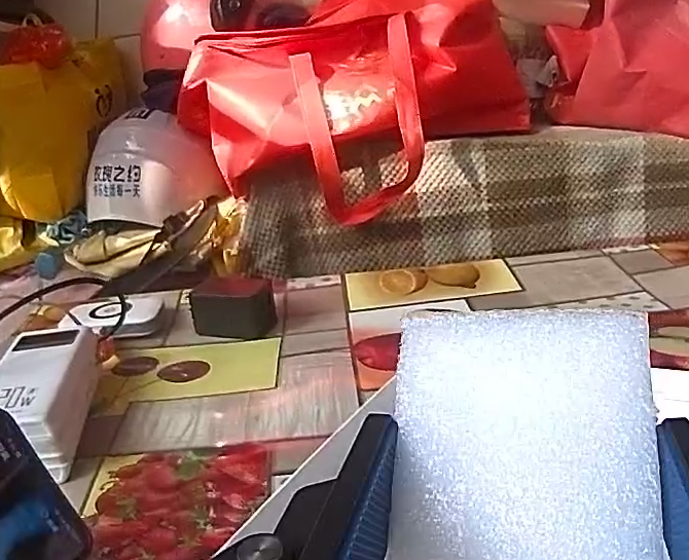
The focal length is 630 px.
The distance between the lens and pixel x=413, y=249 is 29.2 in.
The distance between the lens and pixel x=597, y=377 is 4.3 in.
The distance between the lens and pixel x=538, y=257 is 23.9 in.
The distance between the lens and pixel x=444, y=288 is 22.2 in.
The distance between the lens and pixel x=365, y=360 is 17.6 in.
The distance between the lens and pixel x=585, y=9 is 30.5 in.
